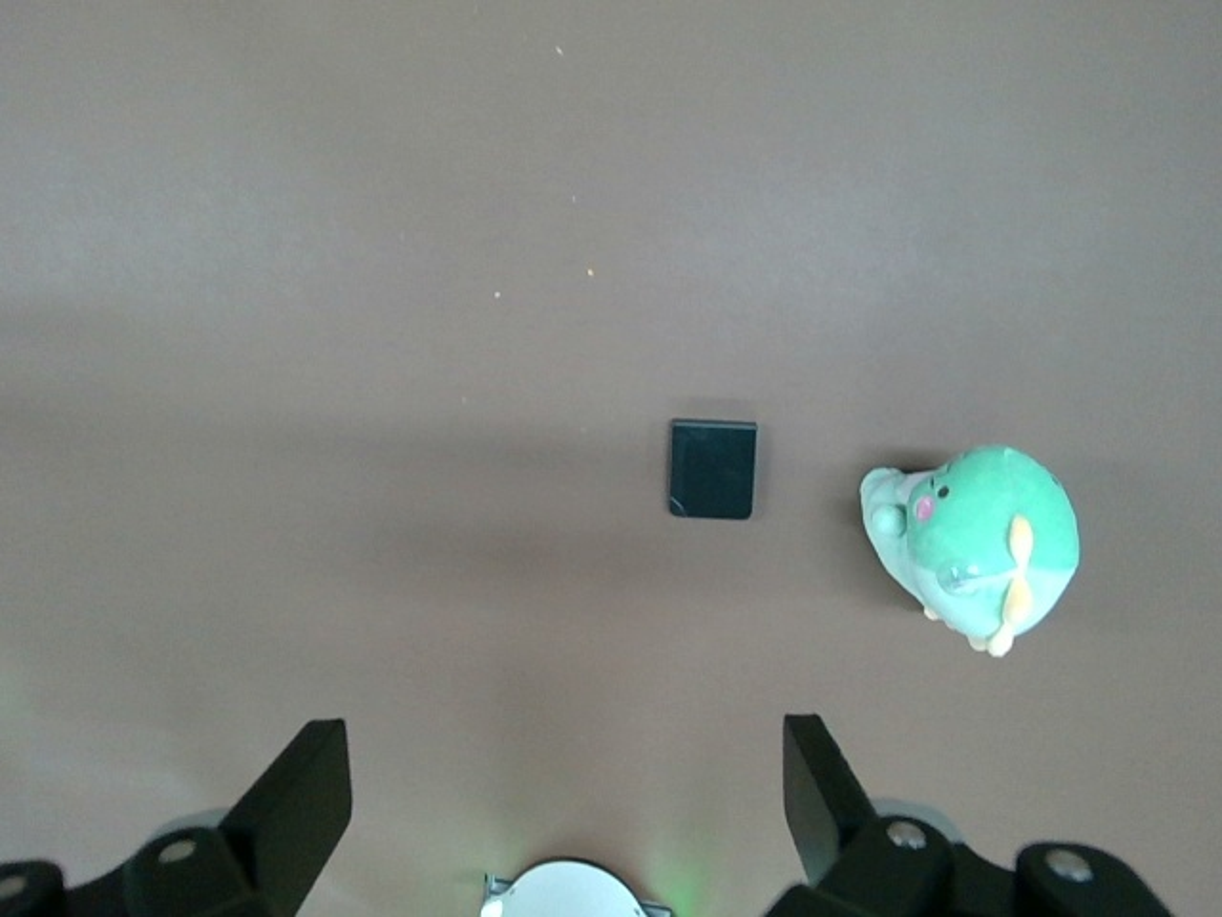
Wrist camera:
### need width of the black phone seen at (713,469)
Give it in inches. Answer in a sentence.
Side to side, the width of the black phone seen at (713,469) is about 2.9in.

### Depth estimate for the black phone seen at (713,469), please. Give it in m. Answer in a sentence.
The estimated depth of the black phone seen at (713,469) from the camera is 0.629m.

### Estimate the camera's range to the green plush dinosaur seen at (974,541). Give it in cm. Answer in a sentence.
Measured from the camera, the green plush dinosaur seen at (974,541) is 45.2cm away.

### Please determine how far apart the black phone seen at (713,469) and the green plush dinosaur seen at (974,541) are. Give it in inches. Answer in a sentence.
A string stretched from the black phone seen at (713,469) to the green plush dinosaur seen at (974,541) would measure 9.0in.

